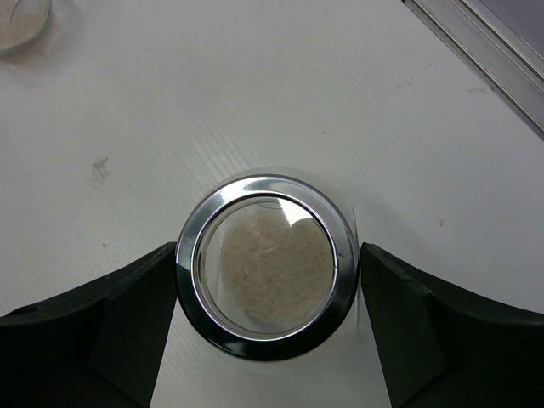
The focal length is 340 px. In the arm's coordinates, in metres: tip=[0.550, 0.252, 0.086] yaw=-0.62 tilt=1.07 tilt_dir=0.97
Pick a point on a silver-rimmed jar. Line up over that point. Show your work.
Silver-rimmed jar: at (265, 268)
Where the gripper would land: (275, 258)
Error right in the picture ~ -0.008 m
Error up in the picture ~ -0.007 m
Picture right, in the arm's axes = (cos(yaw), sin(yaw)) = (cos(-0.62), sin(-0.62)) = (0.814, -0.581)
Picture up, in the arm's axes = (-sin(yaw), cos(yaw)) = (0.581, 0.814)
Move = error right * picture right + error up * picture up = -0.008 * (0.814, -0.581) + (-0.007) * (0.581, 0.814) = (-0.011, -0.001) m
Goal = tip + move = (0.550, 0.252) + (-0.011, -0.001) = (0.539, 0.251) m
Distance to move = sqrt((-0.011)**2 + (-0.001)**2) = 0.011 m
Lined up before the move (within 0.02 m)? 0.011 < 0.02, so yes
